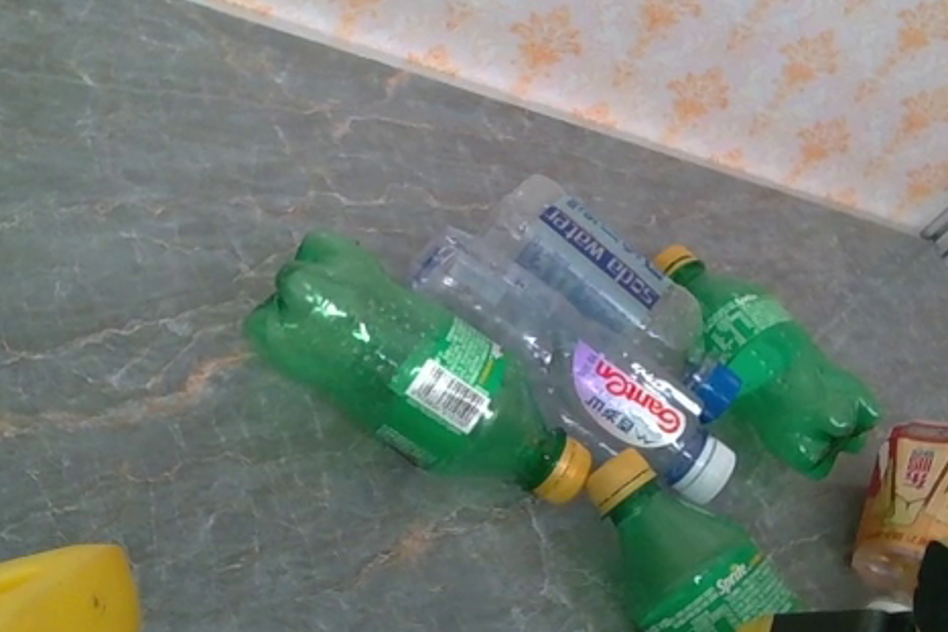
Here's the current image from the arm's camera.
If a banner gradually covered the image from the top down, which of the Sprite bottle seen at (693, 592) or the Ganten bottle seen at (632, 399) would be hidden first? Answer: the Ganten bottle
In a NumPy image array indexed as img[row, col] with row 0 at the top, is the row index of the Sprite bottle seen at (693, 592) smaller than that of the Ganten bottle seen at (632, 399)? Answer: no
Should someone who says the Sprite bottle seen at (693, 592) appears left of the gripper in the wrist camera view be corrected? Answer: yes
If the gripper visits the Sprite bottle seen at (693, 592) and then comes home, is the outward part of the trip rightward as seen from the wrist camera? Answer: yes
Would nudging the camera leftward bring the Ganten bottle seen at (632, 399) closer to the middle of the view? Answer: no
